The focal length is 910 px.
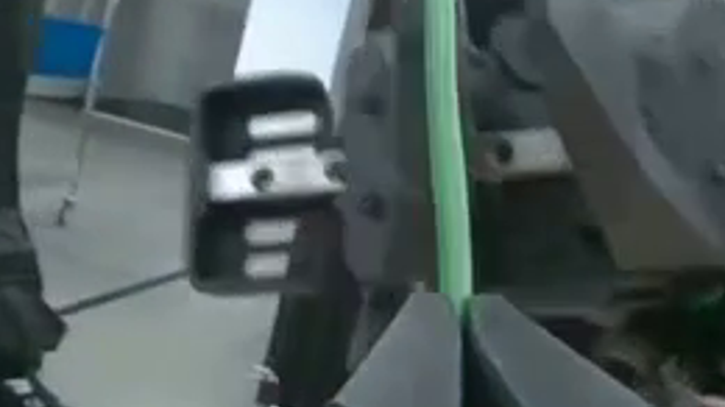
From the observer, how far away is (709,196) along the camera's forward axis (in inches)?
6.77

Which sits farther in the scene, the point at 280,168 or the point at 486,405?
the point at 280,168

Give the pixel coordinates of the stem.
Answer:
[439,171]

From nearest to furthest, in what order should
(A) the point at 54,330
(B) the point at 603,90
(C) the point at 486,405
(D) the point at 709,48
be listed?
1. (C) the point at 486,405
2. (B) the point at 603,90
3. (D) the point at 709,48
4. (A) the point at 54,330

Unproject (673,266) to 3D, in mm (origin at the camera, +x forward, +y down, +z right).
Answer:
(177, 12, 61)

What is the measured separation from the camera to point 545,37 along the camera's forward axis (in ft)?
0.462

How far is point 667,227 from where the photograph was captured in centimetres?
16.8

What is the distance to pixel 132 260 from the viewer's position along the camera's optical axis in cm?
420.4

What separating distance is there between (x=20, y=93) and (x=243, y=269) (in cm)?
46.4

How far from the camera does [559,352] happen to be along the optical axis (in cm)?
8.7

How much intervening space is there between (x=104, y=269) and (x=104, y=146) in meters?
1.465

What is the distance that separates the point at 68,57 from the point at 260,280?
420.8 centimetres

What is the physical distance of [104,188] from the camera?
5.111m

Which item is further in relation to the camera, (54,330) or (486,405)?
(54,330)

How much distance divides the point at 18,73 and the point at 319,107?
456 millimetres

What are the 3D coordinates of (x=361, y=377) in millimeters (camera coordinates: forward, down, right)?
(81, 15, 0)

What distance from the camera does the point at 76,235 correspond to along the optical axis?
4405 mm

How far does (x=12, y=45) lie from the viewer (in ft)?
2.018
